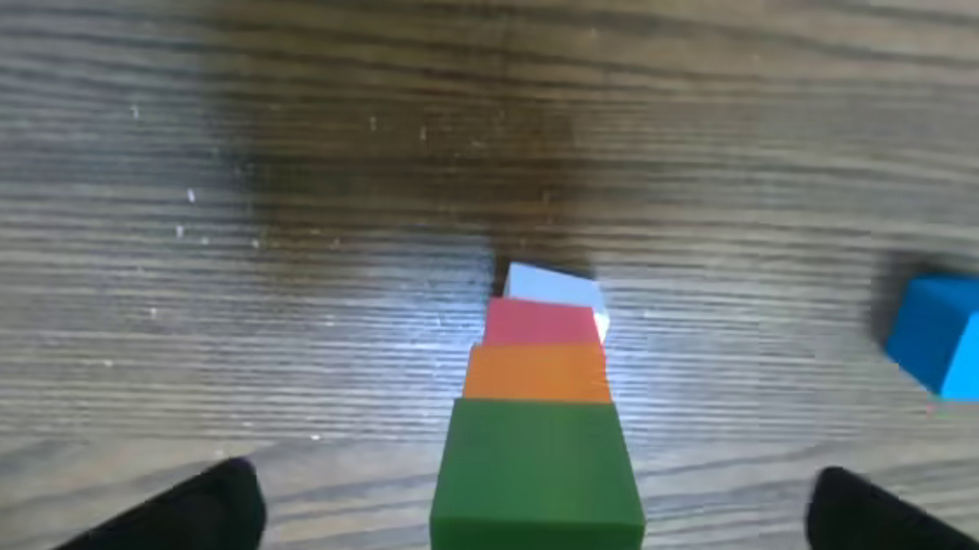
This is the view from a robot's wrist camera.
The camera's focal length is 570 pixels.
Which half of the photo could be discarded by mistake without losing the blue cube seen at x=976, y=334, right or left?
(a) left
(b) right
(a) left
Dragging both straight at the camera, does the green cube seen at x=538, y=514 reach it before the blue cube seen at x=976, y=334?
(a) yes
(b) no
(a) yes
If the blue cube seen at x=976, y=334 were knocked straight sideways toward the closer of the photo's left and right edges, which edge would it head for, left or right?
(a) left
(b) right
(b) right
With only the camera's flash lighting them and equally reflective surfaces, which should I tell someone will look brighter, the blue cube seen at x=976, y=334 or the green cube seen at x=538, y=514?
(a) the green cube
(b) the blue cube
(a) the green cube
